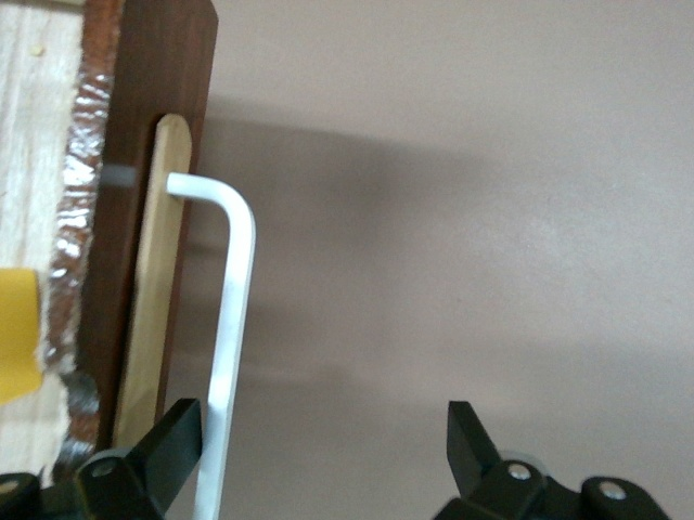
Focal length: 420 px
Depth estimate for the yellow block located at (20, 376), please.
16 centimeters, roughly.

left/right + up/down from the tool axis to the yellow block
Just 12 centimeters left and 2 centimeters up.

